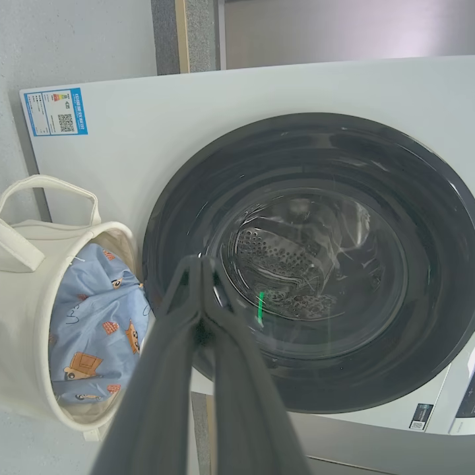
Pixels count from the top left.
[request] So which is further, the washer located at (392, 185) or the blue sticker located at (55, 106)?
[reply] the blue sticker
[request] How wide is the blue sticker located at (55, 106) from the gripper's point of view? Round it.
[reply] 6 centimeters
